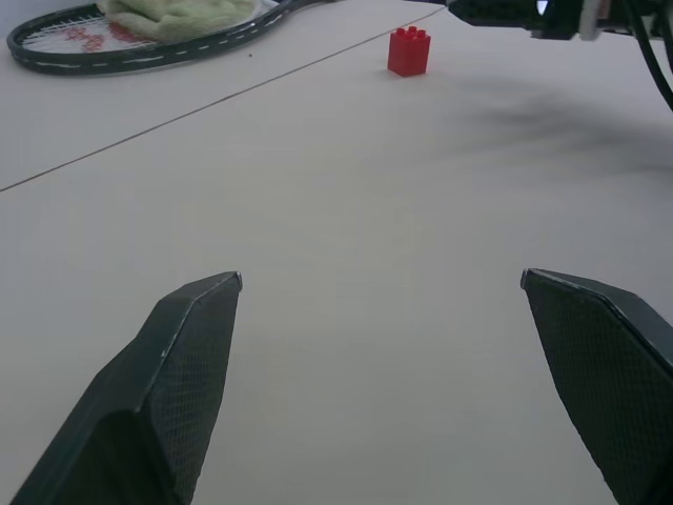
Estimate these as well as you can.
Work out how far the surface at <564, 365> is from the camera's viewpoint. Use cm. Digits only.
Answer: 8.3
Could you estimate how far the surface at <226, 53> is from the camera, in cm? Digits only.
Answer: 44.9
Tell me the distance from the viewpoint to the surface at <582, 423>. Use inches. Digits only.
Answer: 3.0
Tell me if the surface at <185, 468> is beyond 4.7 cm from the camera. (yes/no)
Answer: yes
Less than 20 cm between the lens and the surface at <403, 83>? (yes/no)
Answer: no
